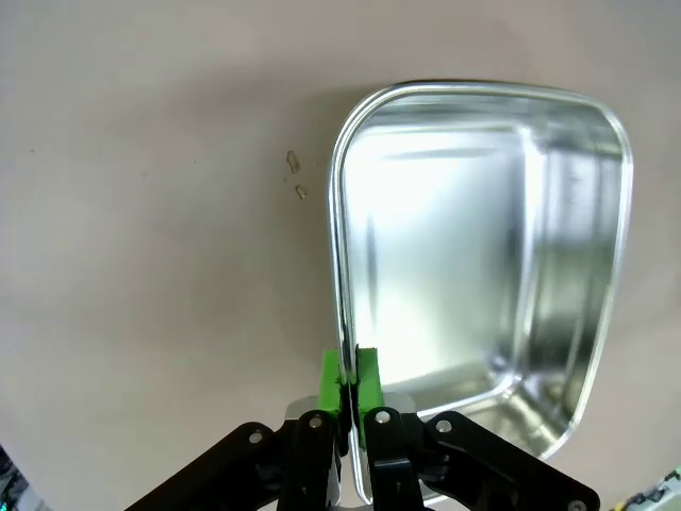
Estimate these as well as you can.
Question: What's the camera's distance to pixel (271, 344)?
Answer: Approximately 19.8 cm

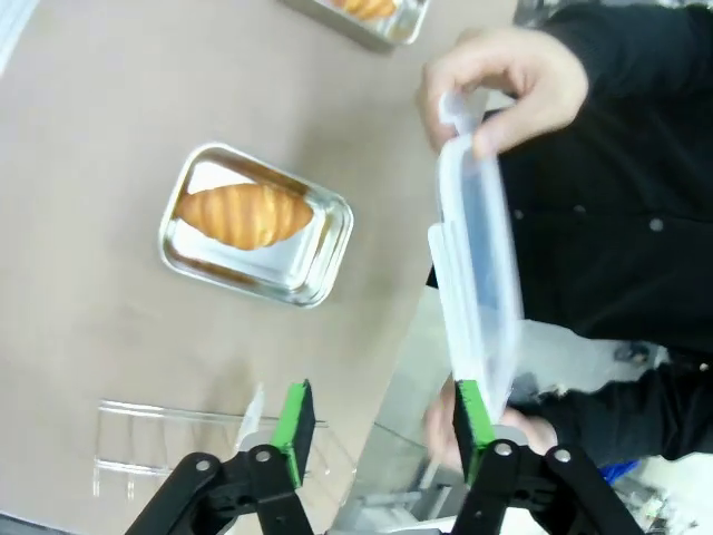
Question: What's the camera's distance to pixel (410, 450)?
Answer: Approximately 190.1 cm

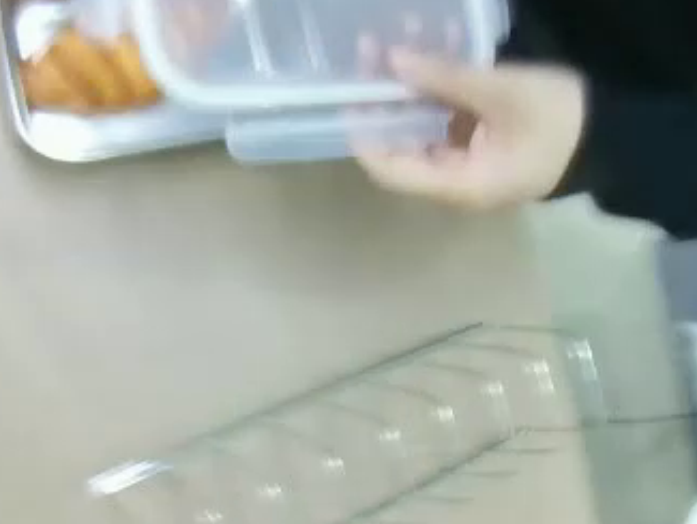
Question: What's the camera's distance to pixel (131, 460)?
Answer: Approximately 44.7 cm

